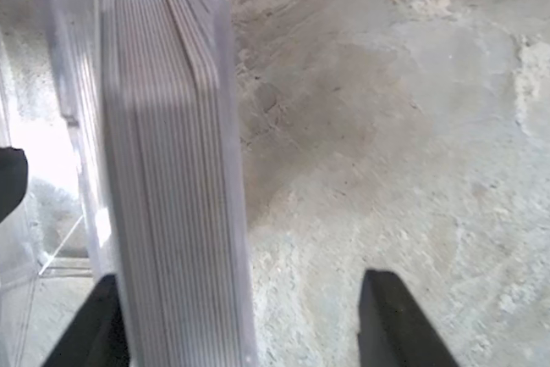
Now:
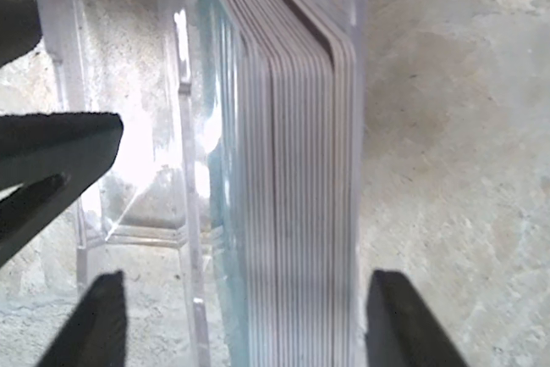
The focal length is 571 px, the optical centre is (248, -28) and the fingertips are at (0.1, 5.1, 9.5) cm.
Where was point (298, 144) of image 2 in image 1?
[170, 174]
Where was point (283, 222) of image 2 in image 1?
[162, 256]
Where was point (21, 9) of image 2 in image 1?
out of view
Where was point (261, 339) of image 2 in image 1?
out of view
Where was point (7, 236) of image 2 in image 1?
out of view
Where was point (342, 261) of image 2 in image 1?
[228, 292]
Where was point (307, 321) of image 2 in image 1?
[199, 356]
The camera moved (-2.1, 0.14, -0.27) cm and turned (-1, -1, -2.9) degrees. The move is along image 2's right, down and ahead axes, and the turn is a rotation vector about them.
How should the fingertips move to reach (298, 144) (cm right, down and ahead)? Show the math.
In image 1: (170, 174)
Lens distortion: small
With the camera's turn undone = (170, 174) rotated by (1, 1, 2.9) degrees = (171, 158)
Shift in x = 171 − 298 = -127 px
Pixels from centre = 171 − 248 = -77 px
Depth = (focal length × move right − pixels from centre × move ahead) ÷ shift = (571 × (-2.1) − (-77) × (-0.27)) ÷ (-127) = (-1199.1 − 20.79) ÷ (-127) = -1219.89 ÷ (-127) = 9.6 cm
Right of the camera ≈ 0.8 cm
Down from the camera ≈ 2.7 cm
From the fingertips = (right, down, depth) − fingertips = (0.8, 2.7, 9.6) − (0.1, 5.1, 9.5) = (0.7, -2.4, 0.1) cm
If I closed now, would that point be between the fingertips? no
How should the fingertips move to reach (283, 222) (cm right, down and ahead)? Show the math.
In image 1: (162, 256)
Lens distortion: small
With the camera's turn undone = (162, 256) rotated by (1, 1, 2.9) degrees = (159, 239)
Shift in x = 159 − 283 = -124 px
Pixels from centre = 159 − 248 = -89 px
Depth = (focal length × move right − pixels from centre × move ahead) ÷ shift = (571 × (-2.1) − (-89) × (-0.27)) ÷ (-124) = (-1199.1 − 24.03) ÷ (-124) = -1223.13 ÷ (-124) = 9.9 cm
Right of the camera ≈ 0.6 cm
Down from the camera ≈ 4.0 cm
From the fingertips = (right, down, depth) − fingertips = (0.6, 4.0, 9.9) − (0.1, 5.1, 9.5) = (0.5, -1.1, 0.4) cm
If I closed now, would that point be between the fingertips? maybe
